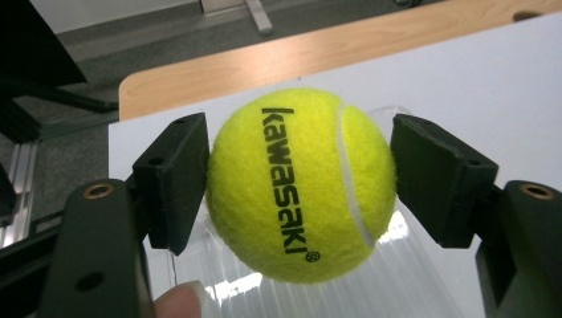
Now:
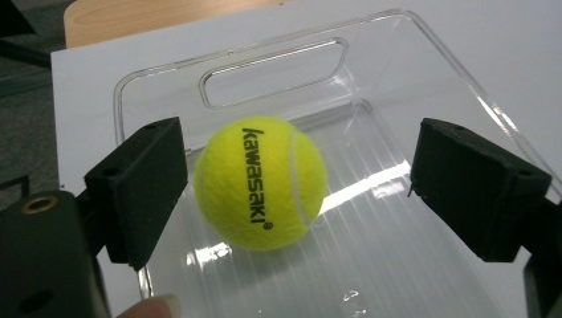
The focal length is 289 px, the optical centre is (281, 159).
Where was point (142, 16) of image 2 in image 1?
[181, 88]
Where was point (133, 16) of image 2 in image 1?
[174, 88]
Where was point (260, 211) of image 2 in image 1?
moved
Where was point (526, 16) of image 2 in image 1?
[525, 87]
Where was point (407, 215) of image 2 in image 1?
[408, 281]
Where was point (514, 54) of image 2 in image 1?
[513, 125]
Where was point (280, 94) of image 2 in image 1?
hidden
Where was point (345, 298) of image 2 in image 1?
out of view
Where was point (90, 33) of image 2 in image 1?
[139, 104]
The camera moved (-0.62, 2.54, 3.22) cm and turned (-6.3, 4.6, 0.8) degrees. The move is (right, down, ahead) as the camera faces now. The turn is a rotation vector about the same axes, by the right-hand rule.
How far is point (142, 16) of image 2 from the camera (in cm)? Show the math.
Same point in image 1: (181, 88)
Lens distortion: small
Without the rotation = (181, 88) rotated by (6.3, -4.6, -0.8) degrees = (149, 52)
Disparity in y = 52 − 16 = 36 px
Pixels from centre = 52 − 159 = -107 px
Depth = (focal length × move down − pixels from centre × move ahead) / disparity = (289 × 2.54 − (-107) × 3.22) / 36 = (734.06 − (-344.54)) / 36 = 1078.6 / 36 = 30.0 cm
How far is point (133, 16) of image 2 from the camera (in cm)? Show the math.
Same point in image 1: (174, 88)
Lens distortion: small
Without the rotation = (174, 88) rotated by (6.3, -4.6, -0.8) degrees = (141, 52)
Disparity in y = 52 − 16 = 36 px
Pixels from centre = 52 − 159 = -107 px
Depth = (focal length × move down − pixels from centre × move ahead) / disparity = (289 × 2.54 − (-107) × 3.22) / 36 = (734.06 − (-344.54)) / 36 = 1078.6 / 36 = 30.0 cm
